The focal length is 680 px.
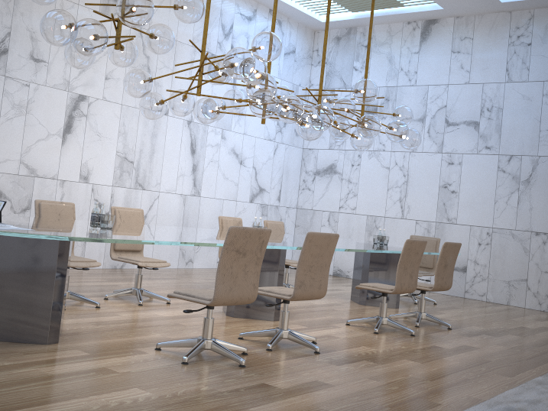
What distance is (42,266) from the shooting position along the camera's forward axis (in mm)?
4803

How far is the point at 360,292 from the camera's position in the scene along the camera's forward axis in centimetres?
935

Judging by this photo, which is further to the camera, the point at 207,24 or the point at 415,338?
the point at 415,338

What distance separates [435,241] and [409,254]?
3720mm

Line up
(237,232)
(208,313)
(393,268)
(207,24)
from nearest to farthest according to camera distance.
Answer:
(237,232) → (208,313) → (207,24) → (393,268)

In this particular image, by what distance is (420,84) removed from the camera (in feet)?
41.8

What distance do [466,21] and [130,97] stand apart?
625 centimetres

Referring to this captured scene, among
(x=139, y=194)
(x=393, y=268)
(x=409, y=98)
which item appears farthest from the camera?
(x=409, y=98)

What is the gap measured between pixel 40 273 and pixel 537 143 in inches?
358

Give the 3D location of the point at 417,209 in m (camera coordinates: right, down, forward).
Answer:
(2.61, 0.07, 12.61)

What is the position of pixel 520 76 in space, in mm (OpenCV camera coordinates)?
(4169, -2200, 11687)

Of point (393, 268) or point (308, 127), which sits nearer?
point (308, 127)

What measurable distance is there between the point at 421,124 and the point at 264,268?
261 inches

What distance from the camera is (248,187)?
42.0 ft

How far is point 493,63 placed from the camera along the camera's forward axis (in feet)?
39.3

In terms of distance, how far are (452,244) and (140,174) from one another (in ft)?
16.3

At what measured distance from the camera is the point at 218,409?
381 centimetres

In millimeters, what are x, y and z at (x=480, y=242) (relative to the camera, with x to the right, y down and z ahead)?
(3520, 626, 11913)

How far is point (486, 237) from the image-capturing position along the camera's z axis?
11.9 meters

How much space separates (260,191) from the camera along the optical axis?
13.1 m

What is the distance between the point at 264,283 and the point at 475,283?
6.03m

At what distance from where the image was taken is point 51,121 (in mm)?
9126

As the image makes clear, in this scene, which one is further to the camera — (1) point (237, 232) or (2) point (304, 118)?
(2) point (304, 118)
